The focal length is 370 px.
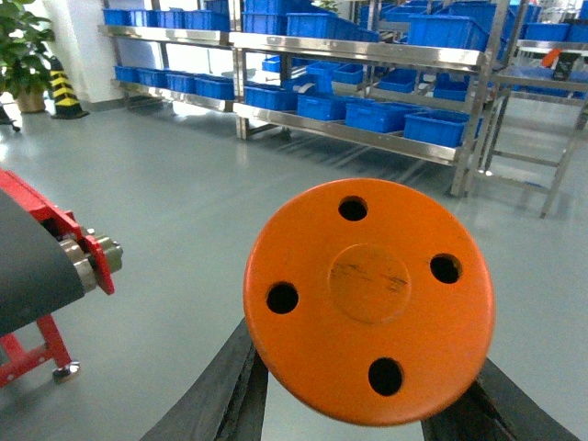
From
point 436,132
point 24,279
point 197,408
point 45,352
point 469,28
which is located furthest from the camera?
point 436,132

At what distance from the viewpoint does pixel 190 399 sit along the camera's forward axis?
0.219 ft

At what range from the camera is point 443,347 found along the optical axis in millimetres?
64

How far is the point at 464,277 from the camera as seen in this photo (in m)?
0.065

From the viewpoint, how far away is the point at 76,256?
527mm

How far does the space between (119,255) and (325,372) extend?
0.616m

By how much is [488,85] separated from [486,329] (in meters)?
2.484

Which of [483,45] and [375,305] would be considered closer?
[375,305]

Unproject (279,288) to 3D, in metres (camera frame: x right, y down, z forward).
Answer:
(-0.004, 0.011, 0.067)

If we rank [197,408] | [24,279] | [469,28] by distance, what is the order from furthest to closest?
[469,28] → [24,279] → [197,408]

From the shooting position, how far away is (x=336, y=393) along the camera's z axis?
0.205 ft

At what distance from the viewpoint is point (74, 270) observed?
515 mm

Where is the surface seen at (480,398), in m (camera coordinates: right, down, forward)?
(0.033, 0.031, 0.067)

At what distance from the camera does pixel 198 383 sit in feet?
0.230

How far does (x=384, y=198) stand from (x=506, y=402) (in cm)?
4.2

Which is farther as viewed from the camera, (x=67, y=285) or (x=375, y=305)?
(x=67, y=285)

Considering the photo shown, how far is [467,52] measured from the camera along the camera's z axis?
1.965 m

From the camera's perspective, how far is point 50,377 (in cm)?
123.7

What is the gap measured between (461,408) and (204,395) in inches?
1.90

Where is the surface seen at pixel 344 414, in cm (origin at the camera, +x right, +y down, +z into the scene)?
(0.7, 3.2, 6.3)

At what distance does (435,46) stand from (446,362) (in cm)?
236.1

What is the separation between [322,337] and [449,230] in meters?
0.030
